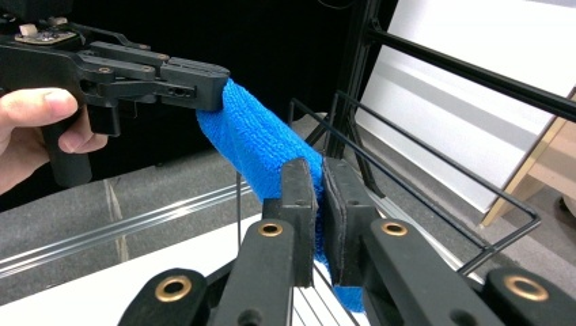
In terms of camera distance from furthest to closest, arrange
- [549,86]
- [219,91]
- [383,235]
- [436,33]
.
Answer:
[436,33]
[549,86]
[219,91]
[383,235]

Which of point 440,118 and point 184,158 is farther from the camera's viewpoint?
point 184,158

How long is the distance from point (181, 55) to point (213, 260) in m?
0.914

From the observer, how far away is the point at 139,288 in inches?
15.30

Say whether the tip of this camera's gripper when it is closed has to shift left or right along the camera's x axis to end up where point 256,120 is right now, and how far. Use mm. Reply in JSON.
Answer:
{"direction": "left", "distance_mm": 26}

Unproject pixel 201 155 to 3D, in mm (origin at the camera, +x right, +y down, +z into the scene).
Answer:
(-480, -41, 1654)

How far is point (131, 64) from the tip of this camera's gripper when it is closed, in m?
0.132

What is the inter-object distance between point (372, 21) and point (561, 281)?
1.272 meters

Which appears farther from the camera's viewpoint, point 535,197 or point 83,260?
point 535,197

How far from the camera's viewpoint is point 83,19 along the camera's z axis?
0.887m

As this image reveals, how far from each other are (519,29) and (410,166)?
0.762 m

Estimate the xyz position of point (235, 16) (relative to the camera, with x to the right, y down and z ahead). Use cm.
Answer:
(-19.6, -55.3, 111.3)

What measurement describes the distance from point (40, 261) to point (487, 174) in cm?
180.3

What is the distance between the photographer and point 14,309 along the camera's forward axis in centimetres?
35.5

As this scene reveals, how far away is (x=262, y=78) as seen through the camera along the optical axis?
1.340 m

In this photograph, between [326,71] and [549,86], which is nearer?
[549,86]

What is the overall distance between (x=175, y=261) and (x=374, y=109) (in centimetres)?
149.7

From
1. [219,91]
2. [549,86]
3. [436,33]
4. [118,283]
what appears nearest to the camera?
[219,91]

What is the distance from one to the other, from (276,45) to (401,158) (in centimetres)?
90.2

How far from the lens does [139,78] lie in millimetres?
169

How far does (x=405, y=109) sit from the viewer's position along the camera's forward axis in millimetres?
1515

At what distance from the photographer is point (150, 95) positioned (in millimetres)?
175

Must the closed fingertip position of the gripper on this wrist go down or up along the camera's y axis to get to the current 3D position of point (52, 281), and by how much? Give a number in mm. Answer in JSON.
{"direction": "down", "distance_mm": 415}

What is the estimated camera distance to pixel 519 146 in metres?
1.122

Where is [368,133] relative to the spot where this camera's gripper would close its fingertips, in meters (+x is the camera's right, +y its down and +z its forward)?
(0.482, -0.182, 1.670)

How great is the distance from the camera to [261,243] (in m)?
0.063

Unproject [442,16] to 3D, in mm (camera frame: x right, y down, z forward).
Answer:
(645, -608, 1221)
